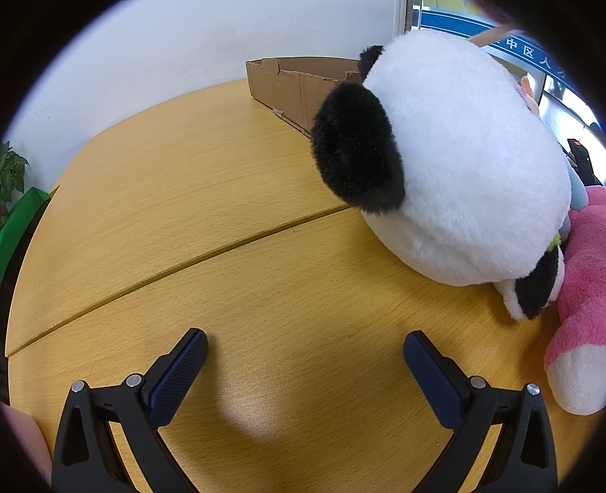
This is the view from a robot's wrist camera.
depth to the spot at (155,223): 162 mm
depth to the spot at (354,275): 147 mm
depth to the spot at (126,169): 212 mm
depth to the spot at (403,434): 88 mm
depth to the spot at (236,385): 106 mm
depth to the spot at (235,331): 124 mm
